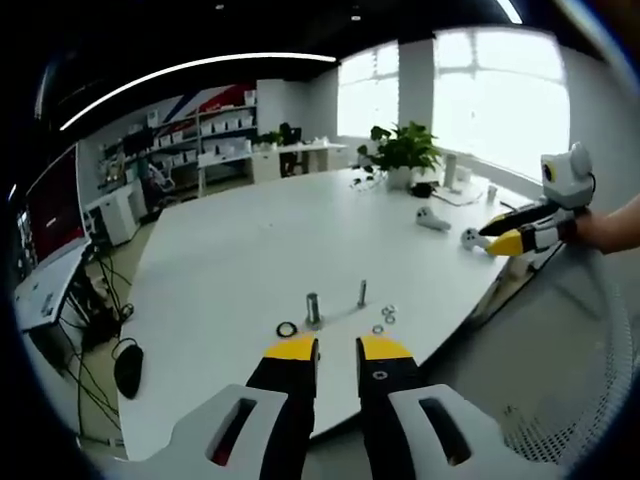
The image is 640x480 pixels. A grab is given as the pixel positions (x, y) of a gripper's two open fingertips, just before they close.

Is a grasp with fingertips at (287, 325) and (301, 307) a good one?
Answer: No

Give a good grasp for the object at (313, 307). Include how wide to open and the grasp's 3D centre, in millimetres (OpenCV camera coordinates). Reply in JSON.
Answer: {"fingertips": [[301, 310], [325, 308]], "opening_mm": 38, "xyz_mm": [-33, 105, 327]}

